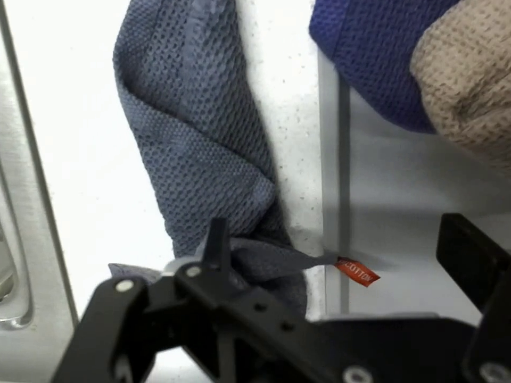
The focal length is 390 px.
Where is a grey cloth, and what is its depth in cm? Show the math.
Location: (190, 109)
Endpoints: (152, 182), (266, 138)
Size in the image = sqrt((266 - 152)^2 + (182 - 138)^2) = 122 px
Real size: about 8.0 cm
Distance = focal length * real size / size in the image = 390 * 8.0 / 122 = 25.6 cm
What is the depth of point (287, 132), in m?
0.26
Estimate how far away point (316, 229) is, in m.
0.30
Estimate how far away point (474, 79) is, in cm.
17.9
